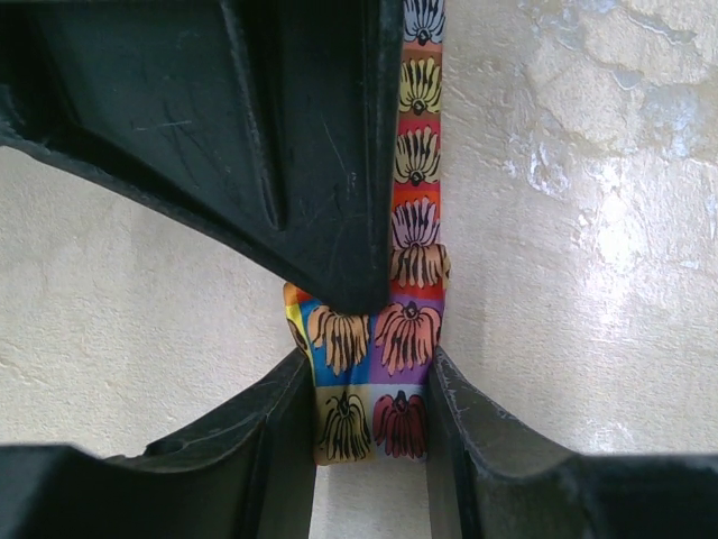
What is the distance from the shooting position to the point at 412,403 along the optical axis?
12.4cm

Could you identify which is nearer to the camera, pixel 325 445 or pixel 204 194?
pixel 204 194

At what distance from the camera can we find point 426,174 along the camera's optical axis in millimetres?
132

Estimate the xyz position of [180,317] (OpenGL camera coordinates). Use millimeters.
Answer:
(-60, -16, -169)

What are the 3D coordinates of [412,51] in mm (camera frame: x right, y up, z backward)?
(15, 62, -137)

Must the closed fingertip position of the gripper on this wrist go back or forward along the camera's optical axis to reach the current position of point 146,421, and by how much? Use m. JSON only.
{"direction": "forward", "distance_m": 0.020}

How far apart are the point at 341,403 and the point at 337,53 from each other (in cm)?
8.2

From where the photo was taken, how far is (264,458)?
0.070 m

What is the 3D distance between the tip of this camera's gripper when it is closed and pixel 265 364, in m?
0.039

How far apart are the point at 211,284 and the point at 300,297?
0.193 ft

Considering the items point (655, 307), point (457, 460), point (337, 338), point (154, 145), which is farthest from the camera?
point (655, 307)

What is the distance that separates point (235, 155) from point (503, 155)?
0.099m

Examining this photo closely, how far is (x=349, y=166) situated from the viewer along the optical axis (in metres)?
0.086

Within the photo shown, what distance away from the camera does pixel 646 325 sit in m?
0.144

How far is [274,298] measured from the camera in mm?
164

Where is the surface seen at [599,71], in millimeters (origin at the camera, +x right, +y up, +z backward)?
(78, 64, -151)

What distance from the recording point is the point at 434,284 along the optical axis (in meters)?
0.125

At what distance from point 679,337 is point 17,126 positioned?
0.559ft

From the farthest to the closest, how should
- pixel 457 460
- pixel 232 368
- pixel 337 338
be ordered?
pixel 232 368
pixel 337 338
pixel 457 460

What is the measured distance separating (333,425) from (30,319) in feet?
0.406

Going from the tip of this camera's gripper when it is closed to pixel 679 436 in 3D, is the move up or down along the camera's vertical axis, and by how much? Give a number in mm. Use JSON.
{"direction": "down", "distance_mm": 26}

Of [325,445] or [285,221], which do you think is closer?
[285,221]

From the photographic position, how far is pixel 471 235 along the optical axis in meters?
0.155

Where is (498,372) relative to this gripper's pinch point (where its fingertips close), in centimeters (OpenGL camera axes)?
(4.0, -0.8, -0.2)

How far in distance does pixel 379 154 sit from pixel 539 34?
108 millimetres

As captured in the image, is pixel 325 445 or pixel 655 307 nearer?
pixel 325 445

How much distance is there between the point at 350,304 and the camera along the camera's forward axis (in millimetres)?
115
